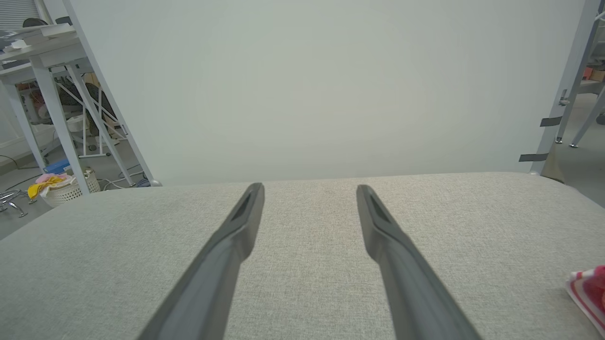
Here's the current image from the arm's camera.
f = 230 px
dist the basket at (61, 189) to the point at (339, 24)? 160.0 centimeters
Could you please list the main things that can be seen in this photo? There are two gripper fingers, a pale tabletop, a plain white panel, a white-legged table and a basket in the background, and a red and white item at the right edge.
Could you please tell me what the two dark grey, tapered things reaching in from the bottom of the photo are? Gripper fingers
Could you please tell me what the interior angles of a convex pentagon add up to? The interior angles of a convex pentagon add up to 540 degrees.
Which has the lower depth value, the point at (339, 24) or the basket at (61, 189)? the point at (339, 24)
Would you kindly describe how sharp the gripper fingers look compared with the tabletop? The gripper fingers look soft and blurred, while the tabletop is clearer.
